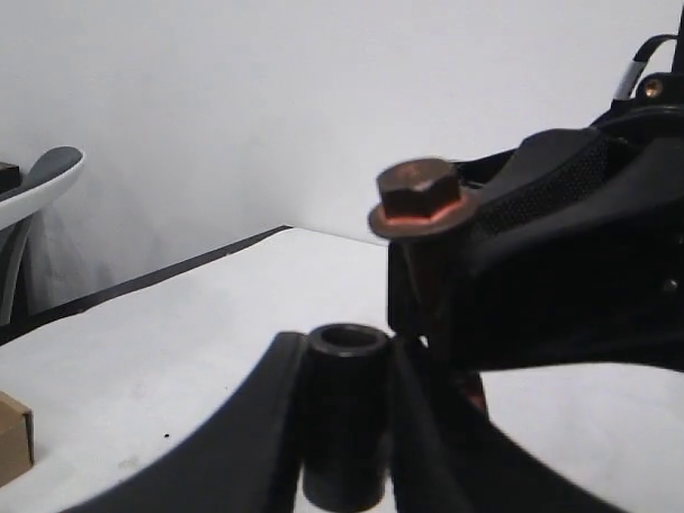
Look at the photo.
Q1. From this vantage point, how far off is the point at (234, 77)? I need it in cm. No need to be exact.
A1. 88 centimetres

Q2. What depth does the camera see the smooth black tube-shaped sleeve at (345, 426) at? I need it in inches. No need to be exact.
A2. 4 inches

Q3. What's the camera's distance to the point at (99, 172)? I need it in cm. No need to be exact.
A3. 114 centimetres

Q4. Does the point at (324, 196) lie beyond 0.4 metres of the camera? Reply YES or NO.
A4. YES

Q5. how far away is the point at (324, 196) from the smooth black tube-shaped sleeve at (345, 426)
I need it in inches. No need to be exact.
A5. 30 inches

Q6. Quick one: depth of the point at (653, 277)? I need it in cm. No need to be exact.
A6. 13 centimetres

